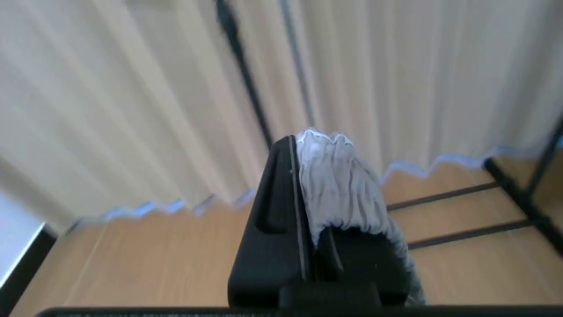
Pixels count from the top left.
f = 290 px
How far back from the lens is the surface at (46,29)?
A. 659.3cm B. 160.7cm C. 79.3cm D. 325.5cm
C.
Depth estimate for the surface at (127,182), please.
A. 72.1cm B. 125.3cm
B.
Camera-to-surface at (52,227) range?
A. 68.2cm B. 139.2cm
B.
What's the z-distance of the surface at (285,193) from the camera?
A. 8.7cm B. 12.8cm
A.
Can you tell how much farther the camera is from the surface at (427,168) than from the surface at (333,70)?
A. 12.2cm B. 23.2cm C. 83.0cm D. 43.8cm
B.
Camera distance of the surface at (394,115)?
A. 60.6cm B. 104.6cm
B.
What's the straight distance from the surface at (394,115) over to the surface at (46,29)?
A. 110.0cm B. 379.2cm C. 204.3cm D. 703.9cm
A.
